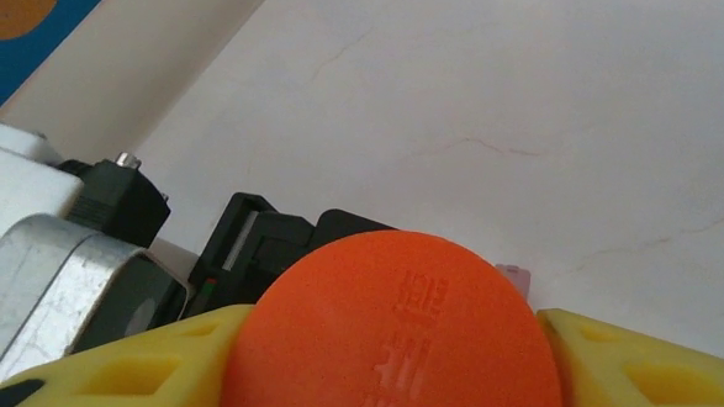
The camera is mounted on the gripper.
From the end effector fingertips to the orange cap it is 2.0 cm.
